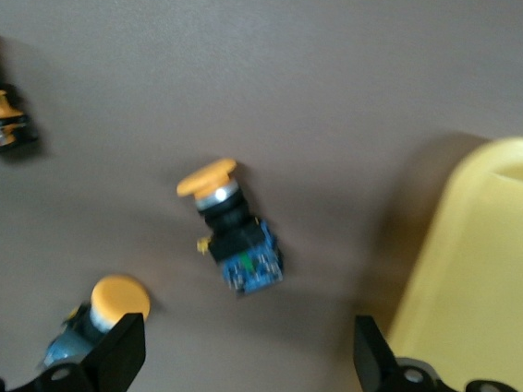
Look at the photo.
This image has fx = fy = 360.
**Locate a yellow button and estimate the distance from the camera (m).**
(232,234), 0.202 m

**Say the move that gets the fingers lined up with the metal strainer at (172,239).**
This image doesn't seem to have a metal strainer in it.

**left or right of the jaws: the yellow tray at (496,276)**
right

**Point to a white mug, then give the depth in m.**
No white mug in view, so I can't say.

